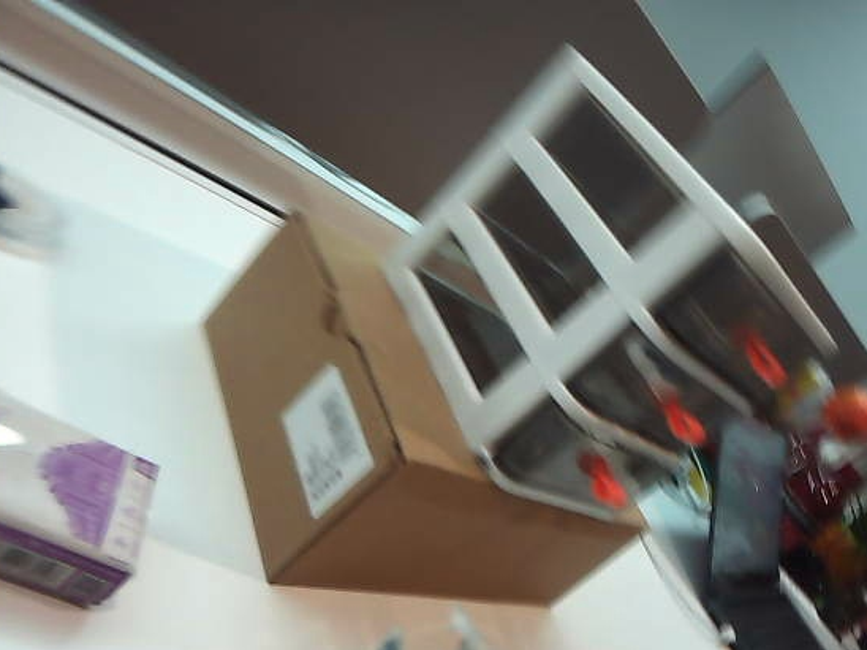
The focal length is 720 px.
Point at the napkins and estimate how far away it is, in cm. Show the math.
Pixel: (60, 513)
Edges: (19, 586), (75, 427)
Size in the image = sqrt((75 - 19)^2 + (586 - 427)^2) = 169 px
Real size ≈ 5.4 cm
Distance = focal length * real size / size in the image = 720 * 5.4 / 169 = 23.0 cm
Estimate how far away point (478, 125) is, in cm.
76.5
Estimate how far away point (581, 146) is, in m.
0.367
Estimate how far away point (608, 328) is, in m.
0.317
